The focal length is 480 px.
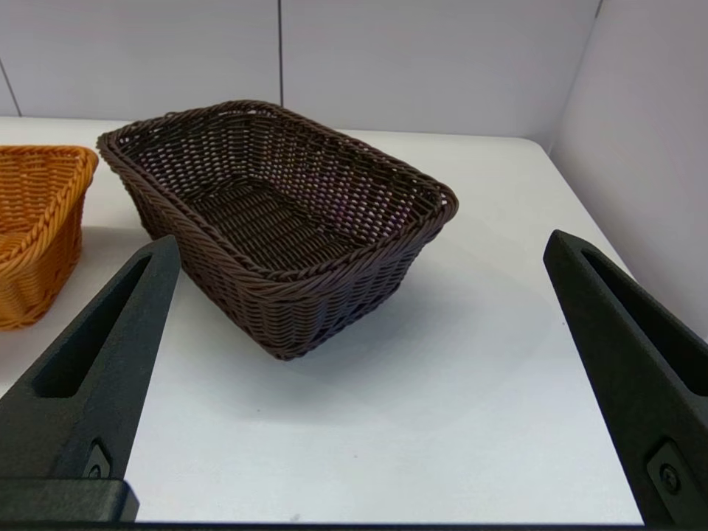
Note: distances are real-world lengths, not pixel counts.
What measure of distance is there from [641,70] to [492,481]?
50.3cm

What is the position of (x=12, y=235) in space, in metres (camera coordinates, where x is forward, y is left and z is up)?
(0.476, 0.362, 0.032)

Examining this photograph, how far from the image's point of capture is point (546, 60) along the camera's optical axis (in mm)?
687

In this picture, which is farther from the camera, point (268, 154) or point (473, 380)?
point (268, 154)

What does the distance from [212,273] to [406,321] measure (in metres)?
0.173

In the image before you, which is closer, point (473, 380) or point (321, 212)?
point (473, 380)

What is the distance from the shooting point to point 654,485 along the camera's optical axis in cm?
8.7

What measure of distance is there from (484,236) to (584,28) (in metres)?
0.356

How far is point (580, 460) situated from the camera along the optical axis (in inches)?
13.01

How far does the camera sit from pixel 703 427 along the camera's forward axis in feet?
0.247

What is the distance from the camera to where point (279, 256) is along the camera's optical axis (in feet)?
1.538

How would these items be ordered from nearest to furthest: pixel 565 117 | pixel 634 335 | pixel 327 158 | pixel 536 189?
pixel 634 335, pixel 327 158, pixel 536 189, pixel 565 117

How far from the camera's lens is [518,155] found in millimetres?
692

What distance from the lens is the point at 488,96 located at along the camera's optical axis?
0.720 metres

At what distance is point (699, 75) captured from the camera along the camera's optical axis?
19.18 inches

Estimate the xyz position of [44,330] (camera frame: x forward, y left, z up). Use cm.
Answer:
(39.2, 26.8, -5.7)

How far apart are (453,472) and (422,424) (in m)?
0.039

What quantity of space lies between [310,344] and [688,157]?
16.58 inches

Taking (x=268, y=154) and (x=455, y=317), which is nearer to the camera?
(x=455, y=317)

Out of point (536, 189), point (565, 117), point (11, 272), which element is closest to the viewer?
point (11, 272)

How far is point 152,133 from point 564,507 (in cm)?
48.0

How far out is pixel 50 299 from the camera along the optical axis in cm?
40.9

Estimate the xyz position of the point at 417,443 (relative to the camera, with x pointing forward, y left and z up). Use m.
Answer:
(0.333, -0.043, -0.123)
